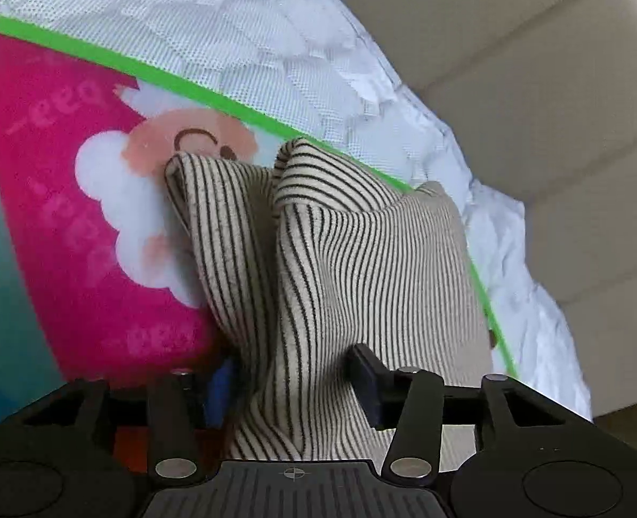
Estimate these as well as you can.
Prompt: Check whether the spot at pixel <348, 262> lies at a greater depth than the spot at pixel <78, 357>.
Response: yes

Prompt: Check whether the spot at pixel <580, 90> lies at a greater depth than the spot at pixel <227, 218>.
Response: yes

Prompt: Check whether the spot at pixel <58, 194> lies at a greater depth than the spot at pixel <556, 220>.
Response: no

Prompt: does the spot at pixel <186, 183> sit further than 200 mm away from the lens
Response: no

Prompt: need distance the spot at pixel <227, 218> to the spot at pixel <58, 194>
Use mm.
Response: 64 mm

